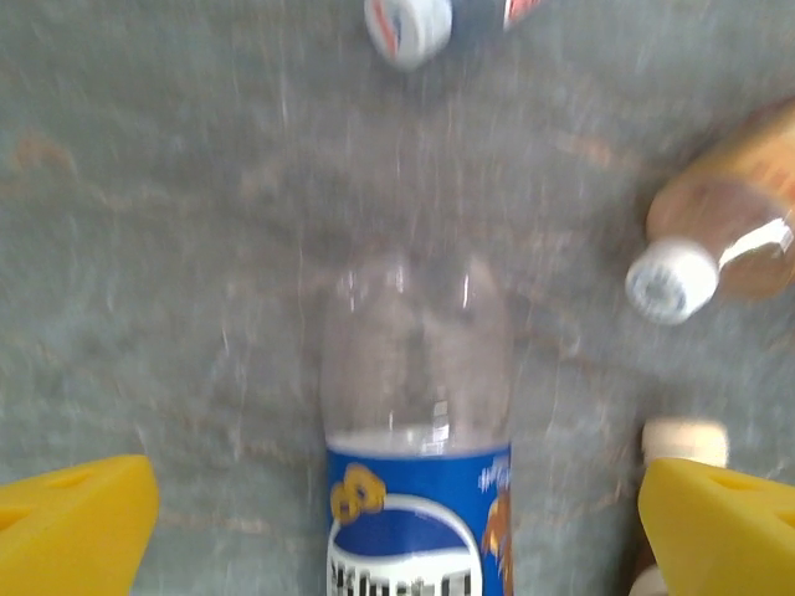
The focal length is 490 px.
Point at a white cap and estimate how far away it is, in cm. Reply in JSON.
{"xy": [671, 279], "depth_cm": 19.4}
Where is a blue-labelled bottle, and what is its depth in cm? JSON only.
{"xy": [415, 371], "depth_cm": 19.9}
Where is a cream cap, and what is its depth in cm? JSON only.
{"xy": [683, 437], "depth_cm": 20.6}
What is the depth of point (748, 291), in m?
0.212
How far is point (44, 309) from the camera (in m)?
0.163
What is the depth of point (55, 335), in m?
0.163
